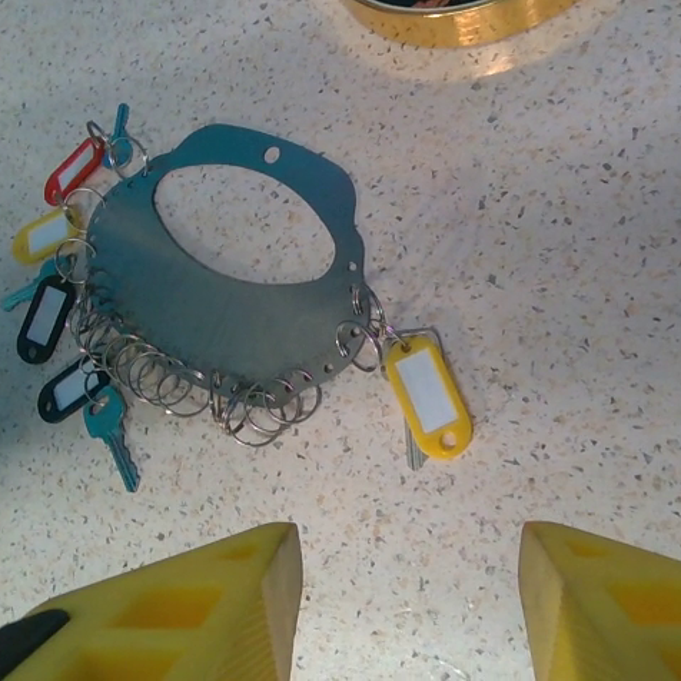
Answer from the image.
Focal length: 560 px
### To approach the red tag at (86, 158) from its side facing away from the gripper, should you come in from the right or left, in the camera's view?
Left

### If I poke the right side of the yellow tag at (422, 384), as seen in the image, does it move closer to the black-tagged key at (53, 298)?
Yes

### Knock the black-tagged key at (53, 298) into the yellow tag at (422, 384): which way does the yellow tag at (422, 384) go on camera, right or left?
Right

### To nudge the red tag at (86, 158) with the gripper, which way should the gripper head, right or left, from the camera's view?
Left

